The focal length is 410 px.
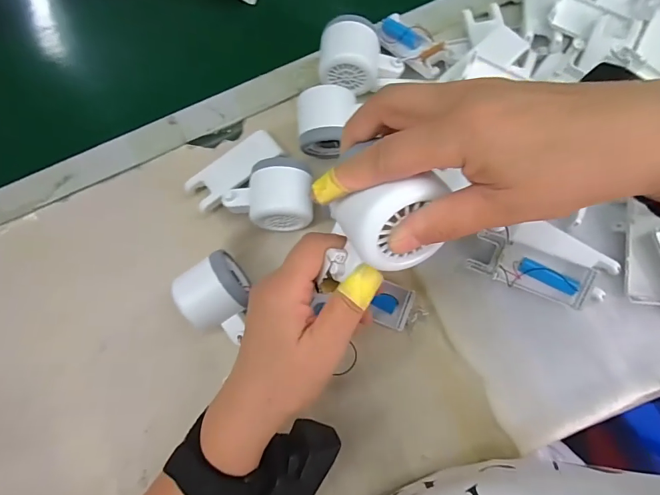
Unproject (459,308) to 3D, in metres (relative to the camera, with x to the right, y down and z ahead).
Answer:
(0.129, 0.060, 0.397)

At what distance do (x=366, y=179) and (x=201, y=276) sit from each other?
0.23 metres

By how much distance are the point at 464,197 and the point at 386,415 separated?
254 millimetres

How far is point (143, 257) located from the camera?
41.8cm

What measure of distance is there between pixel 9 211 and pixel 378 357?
0.40 m

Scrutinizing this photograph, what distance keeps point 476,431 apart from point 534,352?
90 mm

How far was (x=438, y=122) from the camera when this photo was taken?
0.17 metres

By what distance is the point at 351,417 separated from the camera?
37.3cm

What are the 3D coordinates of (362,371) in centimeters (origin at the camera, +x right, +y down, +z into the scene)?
(3.1, 11.5, 37.9)

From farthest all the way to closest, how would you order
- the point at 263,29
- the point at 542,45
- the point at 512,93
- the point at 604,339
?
the point at 263,29 > the point at 542,45 > the point at 604,339 > the point at 512,93

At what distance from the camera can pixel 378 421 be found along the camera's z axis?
0.37 metres

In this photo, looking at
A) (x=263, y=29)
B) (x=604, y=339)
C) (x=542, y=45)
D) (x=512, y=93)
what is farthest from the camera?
(x=263, y=29)

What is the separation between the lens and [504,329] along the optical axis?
0.38 metres

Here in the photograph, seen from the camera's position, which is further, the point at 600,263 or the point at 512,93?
the point at 600,263

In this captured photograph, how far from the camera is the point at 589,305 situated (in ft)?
1.19

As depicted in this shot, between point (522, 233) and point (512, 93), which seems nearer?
point (512, 93)

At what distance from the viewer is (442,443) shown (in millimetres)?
350

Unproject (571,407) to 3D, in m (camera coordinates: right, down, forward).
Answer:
(0.210, 0.139, 0.348)

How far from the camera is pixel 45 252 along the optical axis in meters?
0.42

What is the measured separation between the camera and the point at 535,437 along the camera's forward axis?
347mm

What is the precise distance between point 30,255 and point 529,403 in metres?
0.50

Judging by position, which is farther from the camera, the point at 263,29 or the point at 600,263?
the point at 263,29

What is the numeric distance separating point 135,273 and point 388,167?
0.33m
